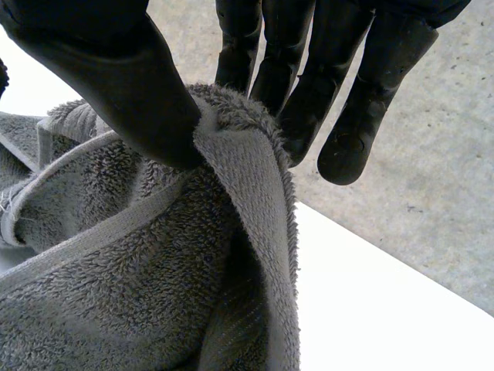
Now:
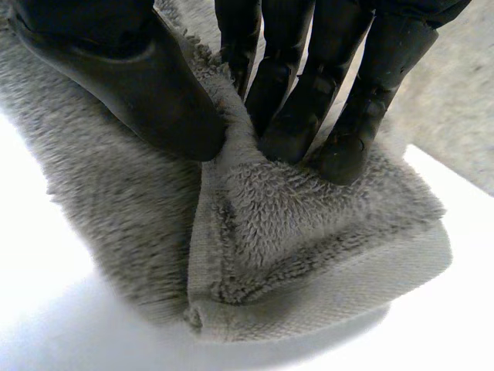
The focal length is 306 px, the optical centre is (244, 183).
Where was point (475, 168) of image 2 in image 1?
[301, 190]
